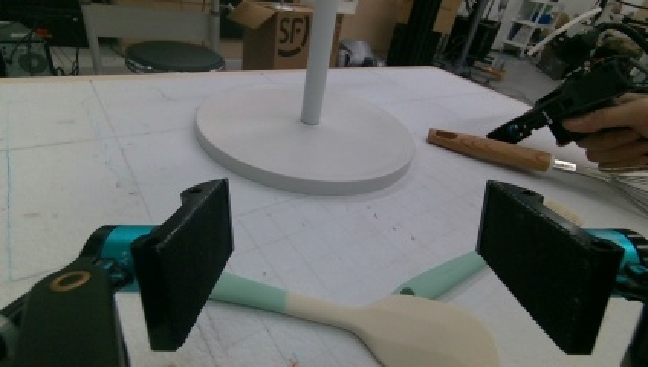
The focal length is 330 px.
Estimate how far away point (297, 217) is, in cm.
22.3
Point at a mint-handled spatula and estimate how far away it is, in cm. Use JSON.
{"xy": [417, 332], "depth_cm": 16.0}
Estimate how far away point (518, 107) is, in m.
0.54
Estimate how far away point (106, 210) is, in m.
0.20
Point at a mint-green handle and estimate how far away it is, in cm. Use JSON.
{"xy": [443, 277], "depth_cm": 19.3}
